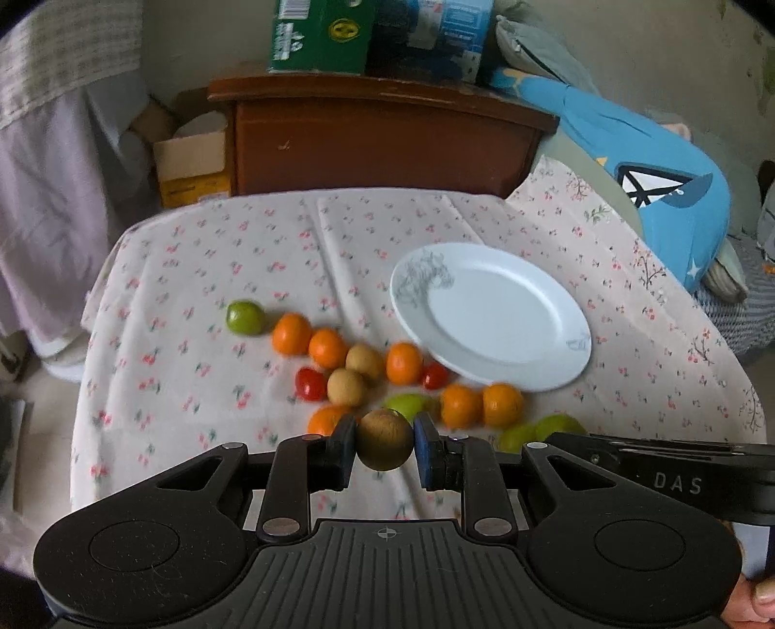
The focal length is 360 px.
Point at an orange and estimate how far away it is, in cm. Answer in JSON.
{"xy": [291, 335], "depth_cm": 25.1}
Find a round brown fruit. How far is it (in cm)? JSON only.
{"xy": [383, 433], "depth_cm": 13.3}
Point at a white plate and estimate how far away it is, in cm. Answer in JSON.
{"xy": [496, 320], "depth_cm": 32.5}
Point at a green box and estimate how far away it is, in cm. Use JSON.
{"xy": [324, 36], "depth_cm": 29.5}
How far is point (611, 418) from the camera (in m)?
0.26
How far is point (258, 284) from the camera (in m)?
0.32
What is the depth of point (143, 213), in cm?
48.5
